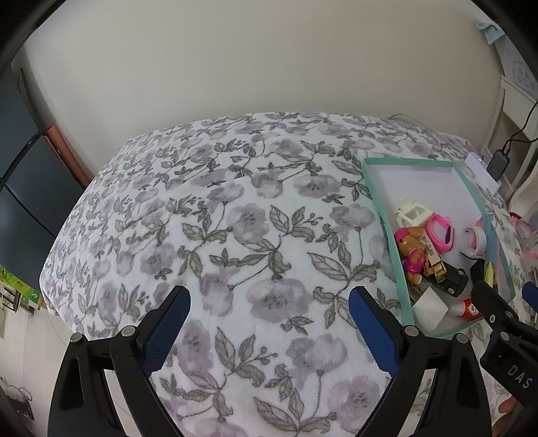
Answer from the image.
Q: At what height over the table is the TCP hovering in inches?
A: 4.7 in.
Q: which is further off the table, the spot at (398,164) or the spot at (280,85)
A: The spot at (280,85).
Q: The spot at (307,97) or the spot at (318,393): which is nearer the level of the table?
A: The spot at (318,393).
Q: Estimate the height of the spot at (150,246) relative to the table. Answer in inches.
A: 0.0 in.
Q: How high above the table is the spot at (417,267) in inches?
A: 1.3 in.
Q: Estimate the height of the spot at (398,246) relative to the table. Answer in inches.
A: 1.0 in.
